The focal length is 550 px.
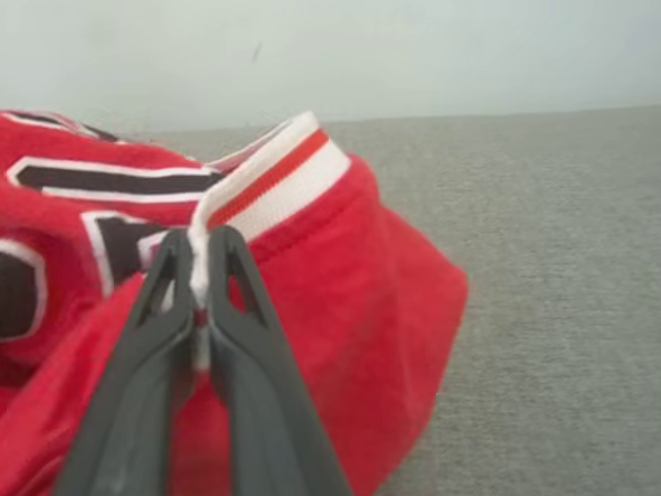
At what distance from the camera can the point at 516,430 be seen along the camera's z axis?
17.9 cm

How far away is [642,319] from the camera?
0.214 m

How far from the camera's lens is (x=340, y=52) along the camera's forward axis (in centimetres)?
46.6

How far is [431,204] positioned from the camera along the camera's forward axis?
0.273 metres

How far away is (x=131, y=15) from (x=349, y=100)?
0.203 metres

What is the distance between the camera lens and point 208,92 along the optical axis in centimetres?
48.6

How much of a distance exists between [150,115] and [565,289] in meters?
0.399

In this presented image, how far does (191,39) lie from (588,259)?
1.181 ft

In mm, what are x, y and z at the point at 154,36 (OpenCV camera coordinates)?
(-150, -185, 456)

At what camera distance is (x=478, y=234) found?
0.829 ft

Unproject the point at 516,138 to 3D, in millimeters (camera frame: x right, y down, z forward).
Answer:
(104, -63, 336)

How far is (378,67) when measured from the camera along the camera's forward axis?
1.554 ft

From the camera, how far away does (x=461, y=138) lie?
0.337m

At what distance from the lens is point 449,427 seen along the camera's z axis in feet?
0.587

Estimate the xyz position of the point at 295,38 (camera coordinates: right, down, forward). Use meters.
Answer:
(-0.028, -0.176, 0.459)

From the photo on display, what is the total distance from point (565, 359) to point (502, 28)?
1.098 ft

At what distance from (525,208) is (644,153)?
0.307 ft

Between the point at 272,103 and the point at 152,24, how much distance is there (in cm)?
12.5
